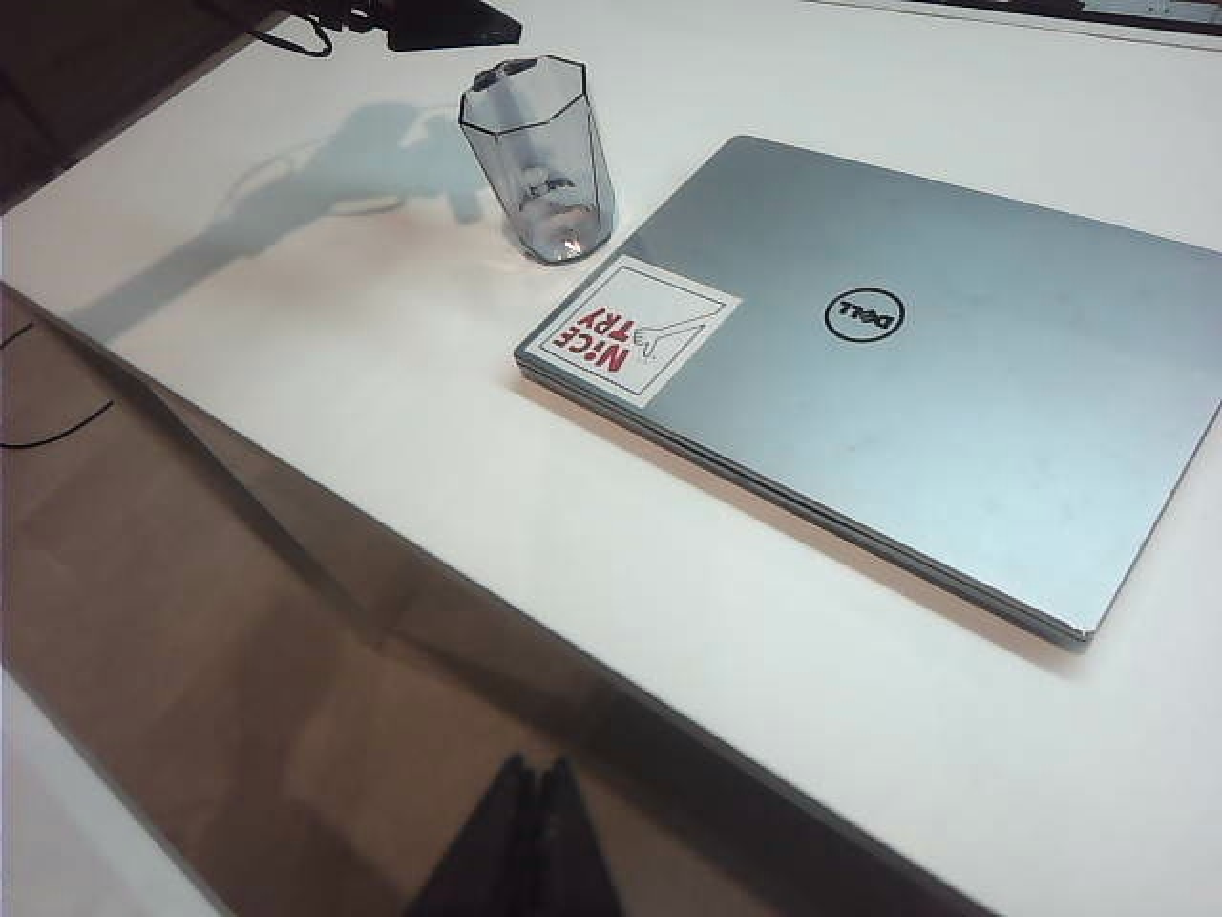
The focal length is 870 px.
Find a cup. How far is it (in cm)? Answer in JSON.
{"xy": [541, 153], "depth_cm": 49.5}
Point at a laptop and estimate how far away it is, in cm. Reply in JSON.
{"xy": [917, 363], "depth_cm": 42.8}
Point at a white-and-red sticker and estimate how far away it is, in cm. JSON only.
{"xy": [627, 329], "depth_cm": 48.9}
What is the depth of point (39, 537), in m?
1.701
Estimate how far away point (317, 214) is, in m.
0.675
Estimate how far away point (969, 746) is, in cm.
33.4
